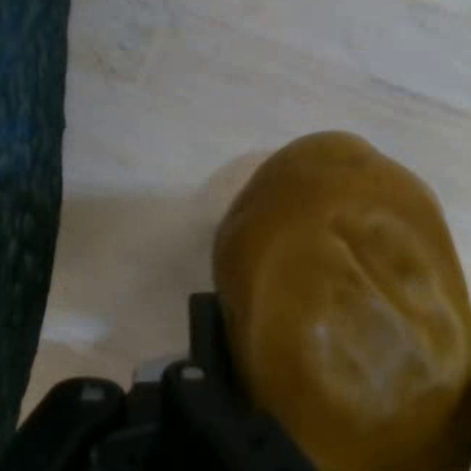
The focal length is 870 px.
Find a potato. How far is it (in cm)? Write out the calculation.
Position in the image: (350, 321)
Opposite edges: (227, 337), (465, 285)
Size in pixels = √((465 − 227)² + (337 − 285)²) = 244 px
Actual size ≈ 4.1 cm
Distance from the camera = focal length × actual size ÷ size in pixels = 870 × 4.1 ÷ 244 = 14.6 cm
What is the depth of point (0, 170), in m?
0.198
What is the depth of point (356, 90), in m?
0.238
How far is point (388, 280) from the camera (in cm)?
14.3
